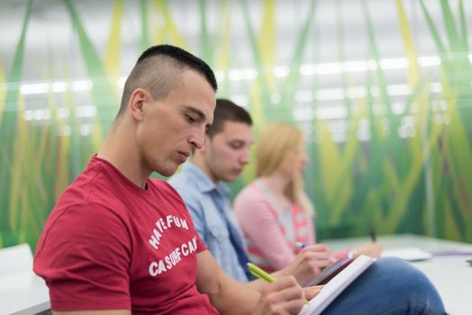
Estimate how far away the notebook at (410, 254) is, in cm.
210.2
